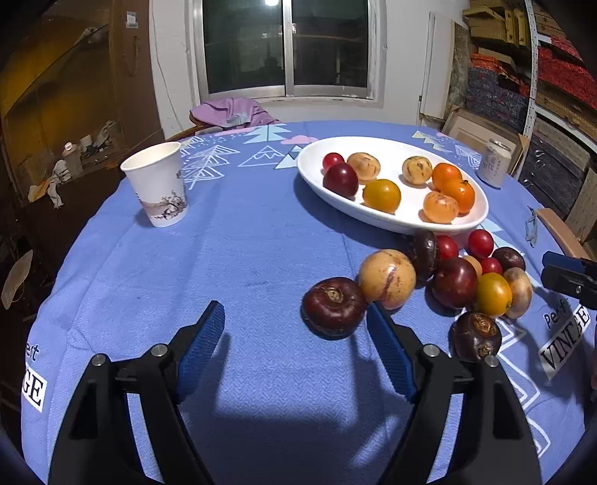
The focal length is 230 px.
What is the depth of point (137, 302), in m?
0.155
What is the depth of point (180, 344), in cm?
7.6
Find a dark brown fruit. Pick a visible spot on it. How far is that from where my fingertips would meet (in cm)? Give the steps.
Where the fingertips would meet: pixel (294, 305), depth ≈ 13.1 cm
Dark brown fruit: pixel (332, 306), depth ≈ 13.8 cm
Ahead = object depth − fingertip depth = 13.8 − 13.1 = 0.7 cm
Right of the fingertips ≈ 2.4 cm
Down from the fingertips ≈ 0.3 cm
Straight-line distance = √(ahead² + right² + down²) = √(0.7² + 2.4² + 0.3²) = 2.5 cm
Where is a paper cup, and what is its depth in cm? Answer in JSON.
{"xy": [158, 184], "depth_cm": 20.0}
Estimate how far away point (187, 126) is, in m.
1.141
